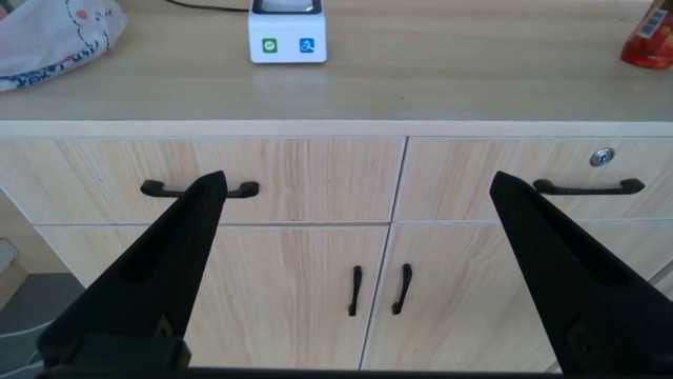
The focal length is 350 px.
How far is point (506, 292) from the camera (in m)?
0.564
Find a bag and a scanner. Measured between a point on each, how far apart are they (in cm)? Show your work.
Bag: pixel (53, 42), depth ≈ 38.3 cm
Scanner: pixel (287, 32), depth ≈ 40.4 cm
Difference across the image ≈ 26.2 cm
Depth difference = 40.4 − 38.3 = 2.1 cm
Straight-line distance = √(difference across the image² + depth difference²) = √(26.2² + 2.1²) = 26.3 cm
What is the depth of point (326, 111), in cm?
34.9
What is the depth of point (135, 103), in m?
0.352
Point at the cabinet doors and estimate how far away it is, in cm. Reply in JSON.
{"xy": [315, 274], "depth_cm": 50.5}
